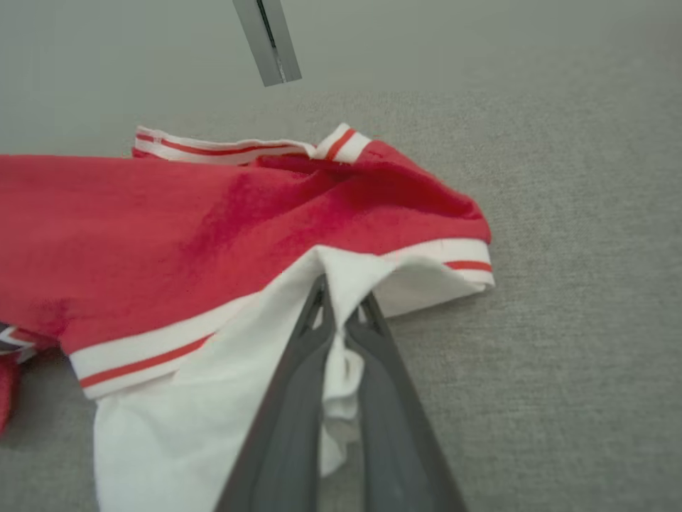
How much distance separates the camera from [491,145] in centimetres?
20.2

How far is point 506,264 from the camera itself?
0.478 feet

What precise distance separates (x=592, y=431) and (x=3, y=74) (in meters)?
1.035

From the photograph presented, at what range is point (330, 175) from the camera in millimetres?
156

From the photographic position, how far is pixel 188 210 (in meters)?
0.151

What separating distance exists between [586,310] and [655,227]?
53 mm

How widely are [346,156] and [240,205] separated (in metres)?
0.051

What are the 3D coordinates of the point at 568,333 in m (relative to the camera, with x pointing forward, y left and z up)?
(0.124, -0.079, -0.027)

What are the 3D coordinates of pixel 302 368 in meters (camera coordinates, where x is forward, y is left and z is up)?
(0.071, 0.008, -0.023)

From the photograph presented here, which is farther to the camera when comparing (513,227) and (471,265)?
(513,227)

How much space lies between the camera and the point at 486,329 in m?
0.130

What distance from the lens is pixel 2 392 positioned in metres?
0.128

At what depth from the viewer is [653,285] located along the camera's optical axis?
0.129 m

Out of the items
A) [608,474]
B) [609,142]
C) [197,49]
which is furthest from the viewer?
[197,49]

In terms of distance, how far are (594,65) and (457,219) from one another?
0.689 feet

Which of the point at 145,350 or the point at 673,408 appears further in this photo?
the point at 145,350

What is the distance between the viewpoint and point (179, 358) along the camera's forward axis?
12.7 cm

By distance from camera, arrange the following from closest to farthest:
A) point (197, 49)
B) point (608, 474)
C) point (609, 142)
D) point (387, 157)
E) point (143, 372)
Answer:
point (608, 474) < point (143, 372) < point (387, 157) < point (609, 142) < point (197, 49)

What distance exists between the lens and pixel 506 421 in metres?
0.111

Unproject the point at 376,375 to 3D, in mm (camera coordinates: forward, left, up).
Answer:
(69, -7, -23)

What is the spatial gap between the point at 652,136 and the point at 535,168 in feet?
0.213

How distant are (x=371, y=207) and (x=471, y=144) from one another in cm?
9.7

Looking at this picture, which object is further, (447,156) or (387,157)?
(447,156)
